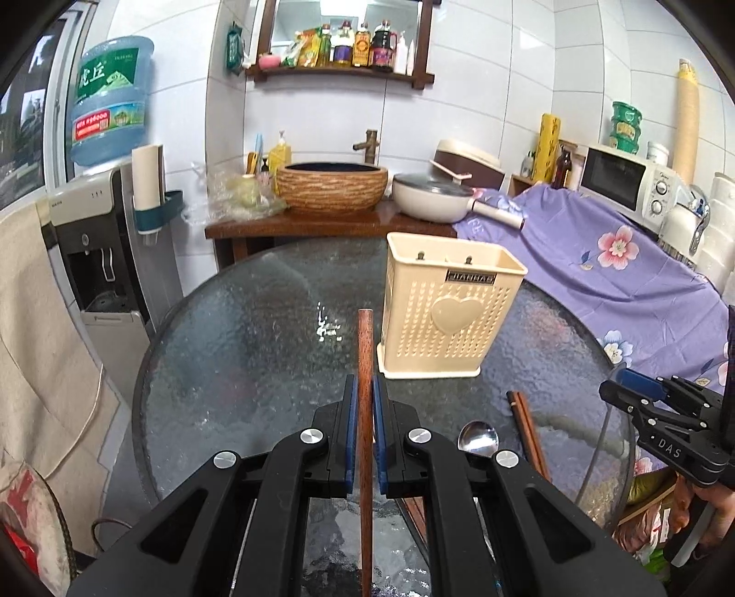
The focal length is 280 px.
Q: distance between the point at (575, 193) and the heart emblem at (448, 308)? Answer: 41.7 in
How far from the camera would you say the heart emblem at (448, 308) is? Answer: 10.8 in
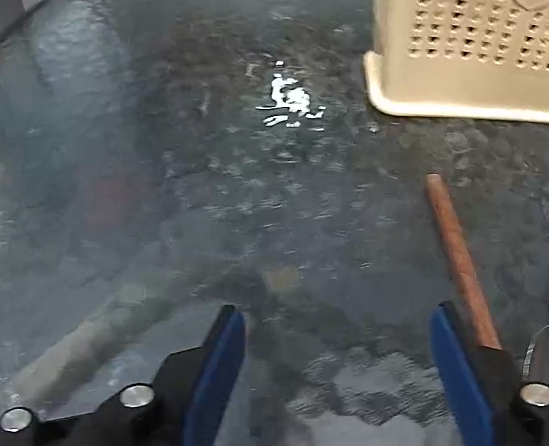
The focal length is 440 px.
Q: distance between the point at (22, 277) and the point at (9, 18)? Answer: 32.2 in
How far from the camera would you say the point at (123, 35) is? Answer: 11.8 in
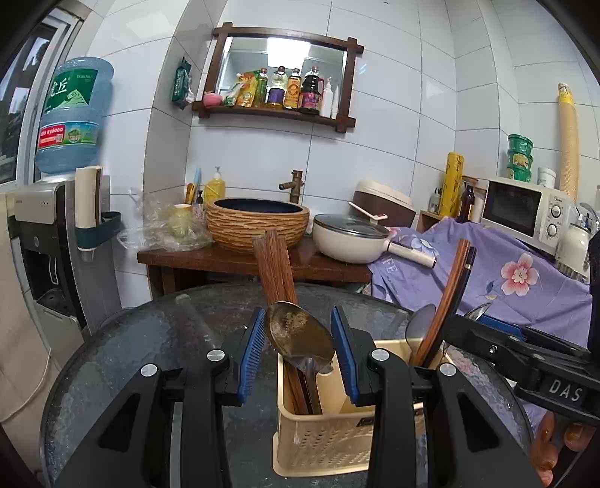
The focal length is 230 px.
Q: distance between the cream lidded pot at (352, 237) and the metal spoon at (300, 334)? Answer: 24.5 in
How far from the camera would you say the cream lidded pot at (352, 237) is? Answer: 28.1 in
